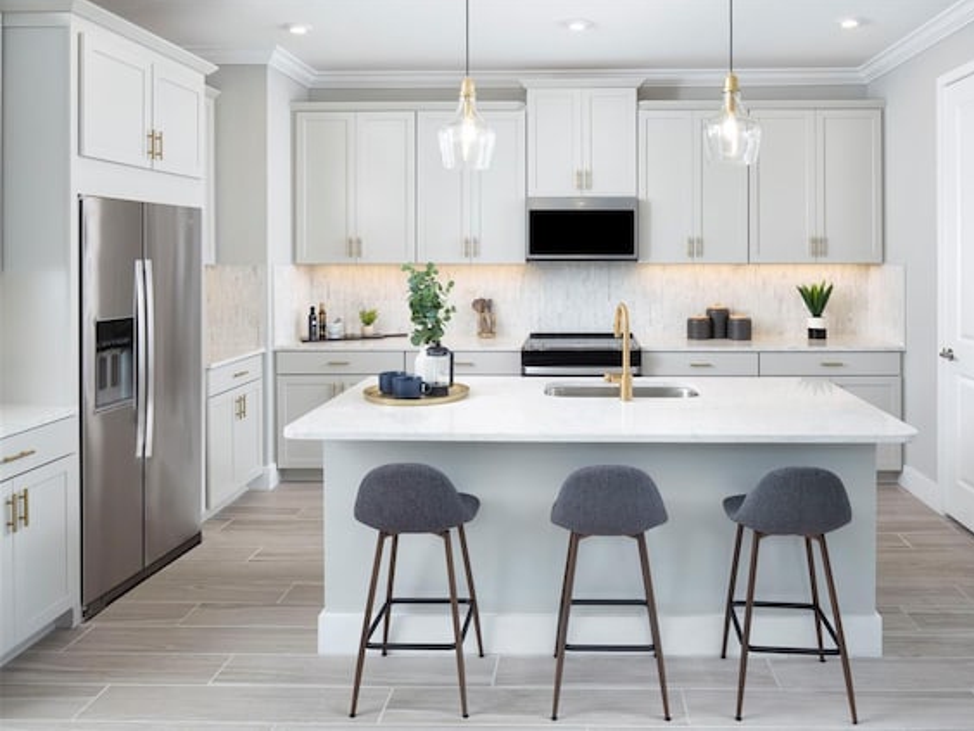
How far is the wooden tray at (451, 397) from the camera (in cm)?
367.8
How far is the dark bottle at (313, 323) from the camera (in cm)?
648.8
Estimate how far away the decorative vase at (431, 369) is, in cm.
375.8
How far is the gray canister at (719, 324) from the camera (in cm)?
652.7
